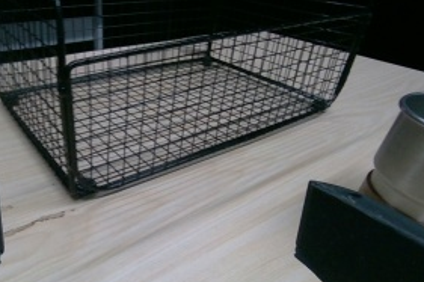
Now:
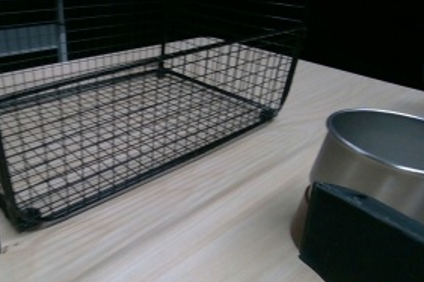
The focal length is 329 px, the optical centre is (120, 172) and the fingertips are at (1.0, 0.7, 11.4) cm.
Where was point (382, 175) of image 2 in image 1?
out of view
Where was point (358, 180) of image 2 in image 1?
out of view
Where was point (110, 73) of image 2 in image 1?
[175, 47]
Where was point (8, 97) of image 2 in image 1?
[82, 62]
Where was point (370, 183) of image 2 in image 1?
out of view
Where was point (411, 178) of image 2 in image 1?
out of view
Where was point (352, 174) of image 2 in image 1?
out of view
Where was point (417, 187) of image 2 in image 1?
out of view
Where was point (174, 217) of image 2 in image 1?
[226, 196]
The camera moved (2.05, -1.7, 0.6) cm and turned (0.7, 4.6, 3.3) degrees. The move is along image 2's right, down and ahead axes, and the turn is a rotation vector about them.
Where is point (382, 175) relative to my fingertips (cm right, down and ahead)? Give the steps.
In image 1: out of view, so can't triangulate
Estimated depth ≈ 15.8 cm
Right of the camera = (x - centre x) · depth / focal length = (382 - 120) · 15.8 / 329 = 12.6 cm
Down from the camera = (y - centre y) · depth / focal length = (175 - 172) · 15.8 / 329 = 0.1 cm
Offset = (right, down, depth) - fingertips = (12.6, 0.1, 15.8) - (1.0, 0.7, 11.4) = (11.6, -0.6, 4.4) cm
Would the fingertips close on that exact spot? no
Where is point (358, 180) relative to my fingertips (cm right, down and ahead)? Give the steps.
In image 1: out of view, so can't triangulate
Estimated depth ≈ 16.8 cm
Right of the camera = (x - centre x) · depth / focal length = (358 - 120) · 16.8 / 329 = 12.2 cm
Down from the camera = (y - centre y) · depth / focal length = (180 - 172) · 16.8 / 329 = 0.4 cm
Offset = (right, down, depth) - fingertips = (12.2, 0.4, 16.8) - (1.0, 0.7, 11.4) = (11.2, -0.3, 5.4) cm
Would the fingertips close on that exact spot? no
